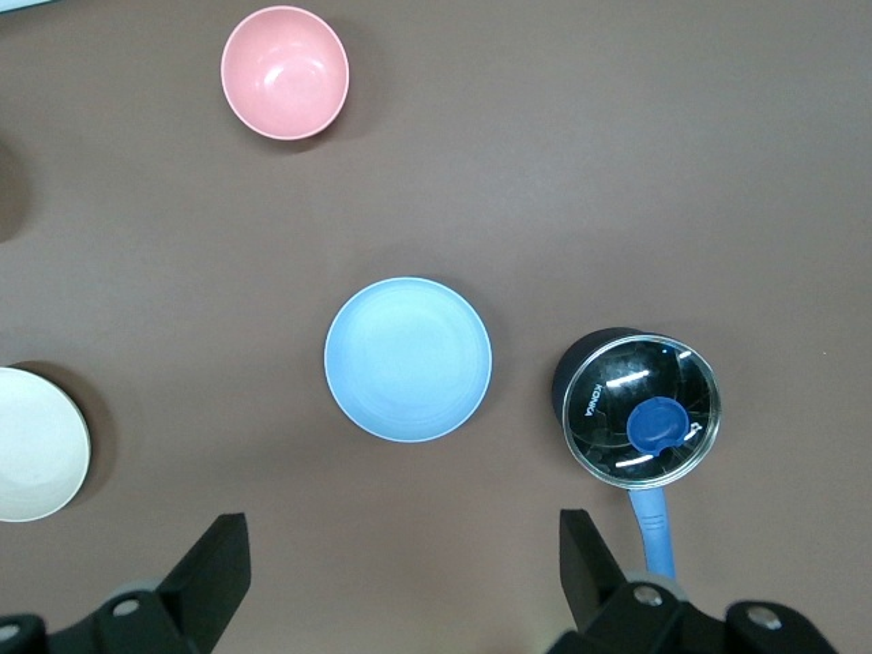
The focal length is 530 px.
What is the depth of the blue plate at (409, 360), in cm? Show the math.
Actual size: about 20.1 cm
Edge pixels: (323, 359), (492, 359)
Size in the image = 492 - 323 = 169 px
Depth = focal length * actual size / size in the image = 530 * 20.1 / 169 = 63.0 cm
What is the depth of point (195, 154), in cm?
61.2
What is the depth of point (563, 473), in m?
0.661
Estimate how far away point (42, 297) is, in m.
0.639
